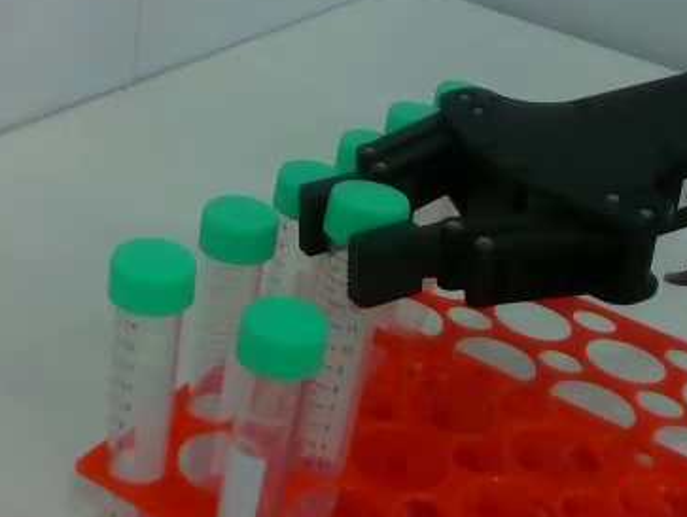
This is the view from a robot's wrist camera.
Camera distance of the tube at x=341, y=377?
around 30.3 cm
distance from camera to point x=80, y=481?
around 37.2 cm
depth of point x=169, y=80
around 68.0 cm
